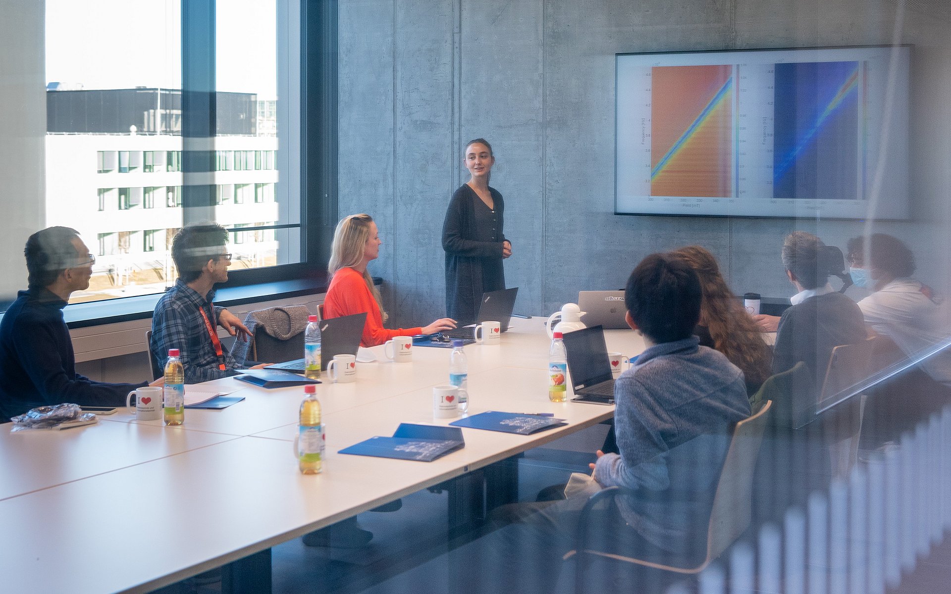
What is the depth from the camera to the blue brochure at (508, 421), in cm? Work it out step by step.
Opposite edges: (460, 419), (565, 424)
Physical size across the view ≈ 28.2 cm
Size in pixels = √((565 - 460)² + (424 - 419)²) = 105 px
Focal length ≈ 850 px
Depth = focal length · physical size / size in pixels = 850 · 28.2 / 105 = 228.3 cm
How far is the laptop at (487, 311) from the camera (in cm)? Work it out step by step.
Opposite edges: (447, 333), (518, 289)
Physical size across the view ≈ 37.8 cm
Size in pixels = √((518 - 447)² + (333 - 289)²) = 84 px
Depth = focal length · physical size / size in pixels = 850 · 37.8 / 84 = 382.5 cm
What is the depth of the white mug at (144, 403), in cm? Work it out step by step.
Opposite edges: (126, 403), (162, 403)
Physical size across the view ≈ 9.8 cm
Size in pixels = 162 - 126 = 36 px
Depth = focal length · physical size / size in pixels = 850 · 9.8 / 36 = 231.4 cm
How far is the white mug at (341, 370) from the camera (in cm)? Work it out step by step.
Opposite edges: (326, 370), (356, 370)
Physical size across the view ≈ 9.8 cm
Size in pixels = 356 - 326 = 30 px
Depth = focal length · physical size / size in pixels = 850 · 9.8 / 30 = 277.7 cm
